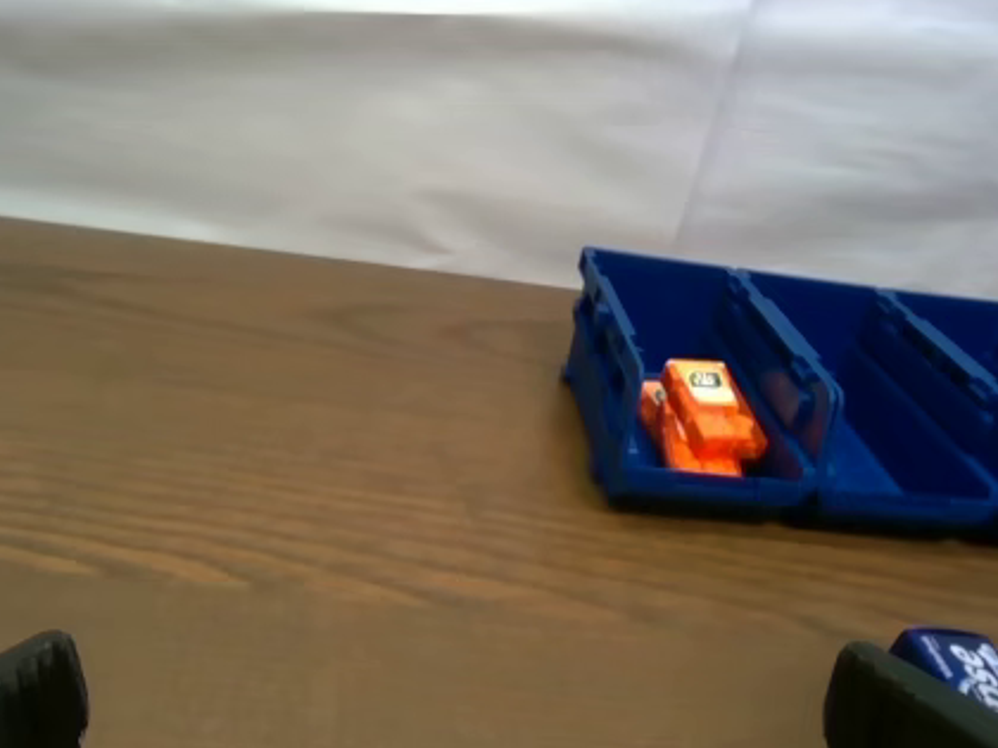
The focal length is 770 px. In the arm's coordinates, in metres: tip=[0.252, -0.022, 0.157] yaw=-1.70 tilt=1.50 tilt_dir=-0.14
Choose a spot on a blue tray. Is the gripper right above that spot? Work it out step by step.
Blue tray: at (949, 423)
Where the gripper would land: below the image
Error right in the image ≈ 0.274 m
Error up in the image ≈ 0.303 m
Image right, in the arm's axes = (cos(yaw), sin(yaw)) = (cos(-1.70), sin(-1.70)) = (-0.129, -0.992)
Image up, in the arm's axes = (-sin(yaw), cos(yaw)) = (0.992, -0.129)
Move = error right * image right + error up * image up = 0.274 * (-0.129, -0.992) + 0.303 * (0.992, -0.129) = (0.265, -0.311) m
New position = tip + move = (0.252, -0.022) + (0.265, -0.311) = (0.517, -0.333) m
Distance to move = sqrt(0.265^2 + (-0.311)^2) = 0.409 m
Lined up (within 0.02 m)? 0.409 >= 0.02, so no
